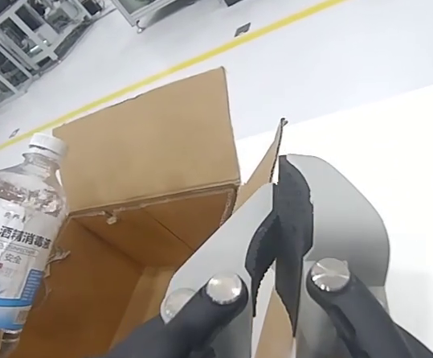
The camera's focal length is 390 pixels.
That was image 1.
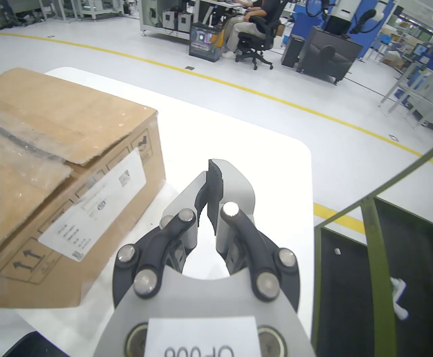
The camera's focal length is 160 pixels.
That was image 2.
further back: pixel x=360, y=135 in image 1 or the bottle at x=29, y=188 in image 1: pixel x=360, y=135 in image 1
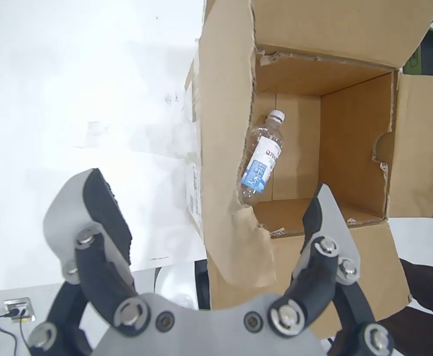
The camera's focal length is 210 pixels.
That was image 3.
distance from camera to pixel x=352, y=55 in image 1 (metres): 1.74
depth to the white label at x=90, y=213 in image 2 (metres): 0.17
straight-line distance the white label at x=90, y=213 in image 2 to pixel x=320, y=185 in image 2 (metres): 1.46
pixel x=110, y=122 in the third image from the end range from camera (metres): 0.51
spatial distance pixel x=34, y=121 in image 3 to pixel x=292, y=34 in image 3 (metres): 0.39
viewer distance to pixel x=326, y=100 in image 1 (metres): 1.65
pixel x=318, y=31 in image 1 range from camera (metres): 2.03
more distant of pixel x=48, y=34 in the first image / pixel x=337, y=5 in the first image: pixel x=48, y=34 in the first image
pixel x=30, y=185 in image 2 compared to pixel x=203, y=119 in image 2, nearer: pixel x=30, y=185 in image 2
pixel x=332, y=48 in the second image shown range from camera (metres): 2.30
